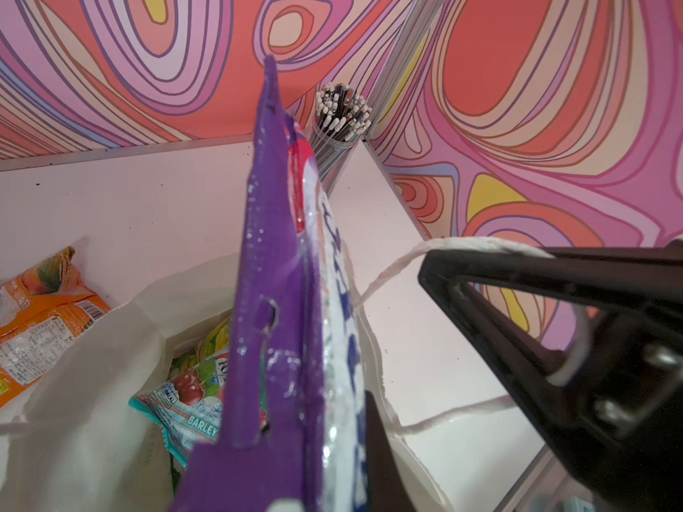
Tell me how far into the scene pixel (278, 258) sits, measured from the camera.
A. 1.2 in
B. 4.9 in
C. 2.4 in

C

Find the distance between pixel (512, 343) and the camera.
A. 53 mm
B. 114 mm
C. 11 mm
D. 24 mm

B

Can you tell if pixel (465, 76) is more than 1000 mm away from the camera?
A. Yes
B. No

B

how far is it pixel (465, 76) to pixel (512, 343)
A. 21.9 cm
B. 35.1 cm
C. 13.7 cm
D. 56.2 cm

D

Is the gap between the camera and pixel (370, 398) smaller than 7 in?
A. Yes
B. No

A

